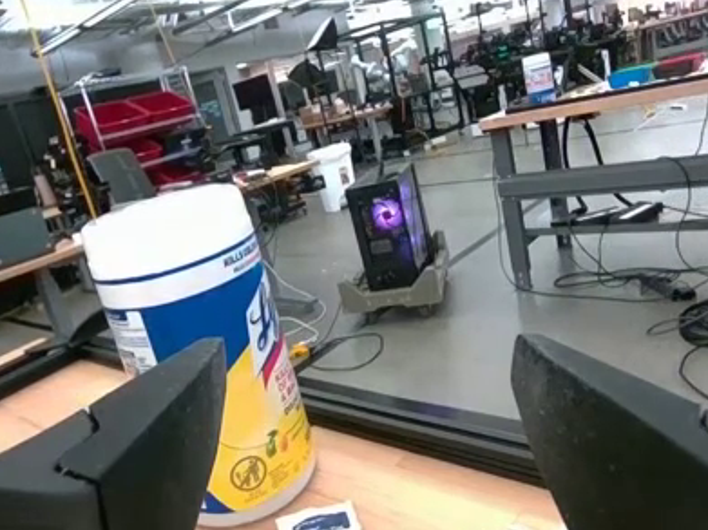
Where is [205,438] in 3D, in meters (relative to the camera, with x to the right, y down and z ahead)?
(-0.023, 0.027, 0.090)

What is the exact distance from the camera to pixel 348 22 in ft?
16.67

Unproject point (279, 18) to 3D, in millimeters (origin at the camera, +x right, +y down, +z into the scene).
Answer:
(-640, -2104, 4939)

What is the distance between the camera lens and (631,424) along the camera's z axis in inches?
2.96

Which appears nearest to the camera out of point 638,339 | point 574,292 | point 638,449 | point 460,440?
point 638,449

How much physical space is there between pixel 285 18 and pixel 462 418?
16.710ft

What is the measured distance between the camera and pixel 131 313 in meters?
0.34

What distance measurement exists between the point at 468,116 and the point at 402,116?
560 millimetres

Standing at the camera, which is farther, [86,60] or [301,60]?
[301,60]

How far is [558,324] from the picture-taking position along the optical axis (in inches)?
93.93

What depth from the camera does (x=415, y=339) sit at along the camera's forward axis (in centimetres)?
251.7

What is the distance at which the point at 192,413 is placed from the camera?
84mm

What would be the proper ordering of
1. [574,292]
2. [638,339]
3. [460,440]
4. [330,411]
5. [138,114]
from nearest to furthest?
1. [460,440]
2. [330,411]
3. [638,339]
4. [574,292]
5. [138,114]

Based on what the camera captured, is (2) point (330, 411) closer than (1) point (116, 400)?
No

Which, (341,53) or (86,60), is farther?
(341,53)

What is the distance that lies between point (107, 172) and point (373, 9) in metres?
3.09

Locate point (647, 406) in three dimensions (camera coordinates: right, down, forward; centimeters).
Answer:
(3.7, 1.8, 7.8)

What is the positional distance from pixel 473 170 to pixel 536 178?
2164 millimetres

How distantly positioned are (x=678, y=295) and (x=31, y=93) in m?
3.86

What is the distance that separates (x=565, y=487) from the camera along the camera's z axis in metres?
0.09

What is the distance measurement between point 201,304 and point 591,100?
76.25 inches

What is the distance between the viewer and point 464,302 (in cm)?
276.5

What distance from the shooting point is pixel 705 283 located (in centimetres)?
243.8
